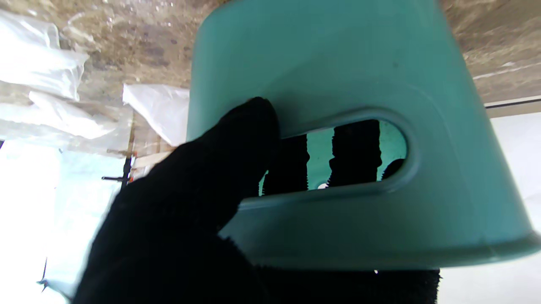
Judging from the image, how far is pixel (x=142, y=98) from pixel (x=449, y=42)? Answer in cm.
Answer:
Roughly 30.3 centimeters.
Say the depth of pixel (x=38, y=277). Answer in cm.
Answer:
It's about 172.6 centimeters away.
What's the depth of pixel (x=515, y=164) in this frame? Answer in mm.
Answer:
331 millimeters, roughly.
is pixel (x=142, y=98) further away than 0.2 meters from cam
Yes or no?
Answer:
yes
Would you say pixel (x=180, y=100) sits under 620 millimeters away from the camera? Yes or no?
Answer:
yes
